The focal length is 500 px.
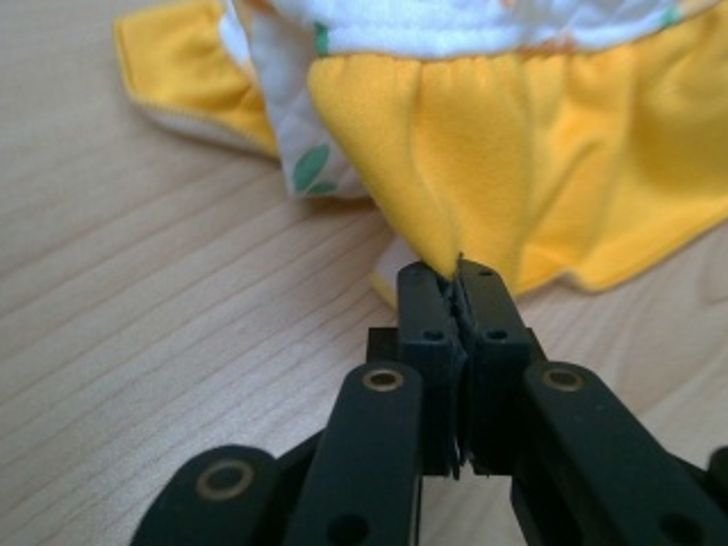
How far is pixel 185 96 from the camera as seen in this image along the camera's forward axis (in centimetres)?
15.5

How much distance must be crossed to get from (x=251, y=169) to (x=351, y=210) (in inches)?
1.33

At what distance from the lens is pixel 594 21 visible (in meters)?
0.13

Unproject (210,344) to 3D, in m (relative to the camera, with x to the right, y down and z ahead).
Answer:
(-0.039, 0.019, 0.130)

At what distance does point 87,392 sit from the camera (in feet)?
0.40

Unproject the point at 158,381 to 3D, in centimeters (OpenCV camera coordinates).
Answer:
(-5.1, 2.7, 12.5)

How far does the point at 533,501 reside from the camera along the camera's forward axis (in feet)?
0.23

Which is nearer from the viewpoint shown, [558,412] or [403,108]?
[558,412]

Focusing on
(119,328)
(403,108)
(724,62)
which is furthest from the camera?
(724,62)

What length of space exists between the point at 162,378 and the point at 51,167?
0.07 meters

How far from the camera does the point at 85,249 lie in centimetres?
13.9

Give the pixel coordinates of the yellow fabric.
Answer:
[547,146]

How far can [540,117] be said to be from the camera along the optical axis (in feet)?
0.43

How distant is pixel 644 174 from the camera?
0.16 metres

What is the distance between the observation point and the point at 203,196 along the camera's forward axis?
0.15 m

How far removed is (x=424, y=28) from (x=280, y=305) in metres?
0.08
